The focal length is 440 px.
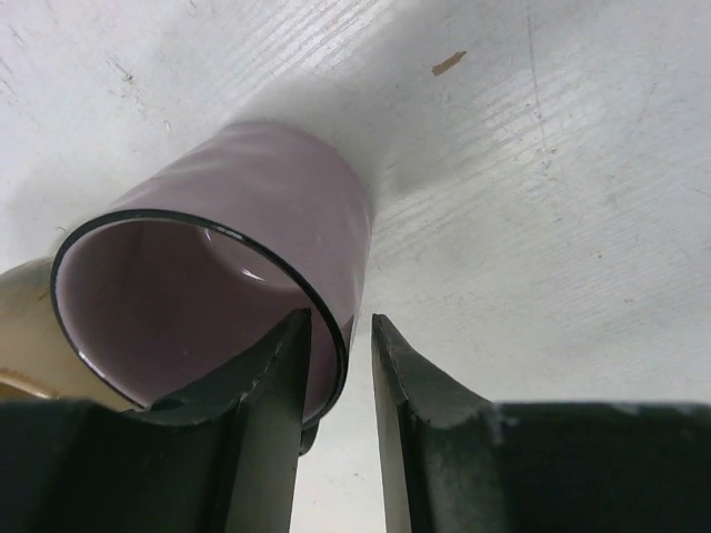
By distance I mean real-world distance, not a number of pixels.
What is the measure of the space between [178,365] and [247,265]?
6.2 centimetres

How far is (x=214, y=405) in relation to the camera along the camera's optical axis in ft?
0.240

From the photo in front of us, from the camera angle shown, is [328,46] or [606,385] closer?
[328,46]

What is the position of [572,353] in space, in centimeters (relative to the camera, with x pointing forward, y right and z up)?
(21.7, 10.9, -4.1)

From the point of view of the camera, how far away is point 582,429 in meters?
0.032

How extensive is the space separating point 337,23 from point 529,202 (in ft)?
0.325

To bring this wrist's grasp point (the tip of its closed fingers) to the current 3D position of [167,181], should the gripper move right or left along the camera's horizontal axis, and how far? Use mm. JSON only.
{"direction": "left", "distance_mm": 44}

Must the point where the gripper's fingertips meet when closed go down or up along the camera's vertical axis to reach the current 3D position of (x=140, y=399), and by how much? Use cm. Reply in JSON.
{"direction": "down", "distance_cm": 2.7}

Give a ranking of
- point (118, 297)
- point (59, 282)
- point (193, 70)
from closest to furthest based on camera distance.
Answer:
point (59, 282), point (118, 297), point (193, 70)

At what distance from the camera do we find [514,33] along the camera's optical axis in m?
0.143

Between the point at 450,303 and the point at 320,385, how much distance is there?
9.5 cm

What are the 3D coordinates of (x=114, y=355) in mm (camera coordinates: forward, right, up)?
(145, -80, -28)

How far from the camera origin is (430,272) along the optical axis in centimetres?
20.2

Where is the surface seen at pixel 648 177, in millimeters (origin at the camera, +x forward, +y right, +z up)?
(162, 111, 35)

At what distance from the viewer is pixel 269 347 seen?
0.354 feet

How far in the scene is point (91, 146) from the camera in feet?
0.627

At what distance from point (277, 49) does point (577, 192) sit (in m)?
0.126

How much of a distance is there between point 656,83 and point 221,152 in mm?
144

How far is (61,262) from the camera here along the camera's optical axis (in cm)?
11.6

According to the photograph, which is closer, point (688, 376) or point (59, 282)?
point (59, 282)

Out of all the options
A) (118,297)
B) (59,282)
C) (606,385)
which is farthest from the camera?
(606,385)

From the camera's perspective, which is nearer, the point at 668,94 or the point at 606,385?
the point at 668,94

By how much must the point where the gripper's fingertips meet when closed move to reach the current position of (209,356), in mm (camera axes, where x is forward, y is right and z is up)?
(20, -51, -16)

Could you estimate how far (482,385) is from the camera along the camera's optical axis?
23.9 cm

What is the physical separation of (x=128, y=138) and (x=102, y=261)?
80 mm

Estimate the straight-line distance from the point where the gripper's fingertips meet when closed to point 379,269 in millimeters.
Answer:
61

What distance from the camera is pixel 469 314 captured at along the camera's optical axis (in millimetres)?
213
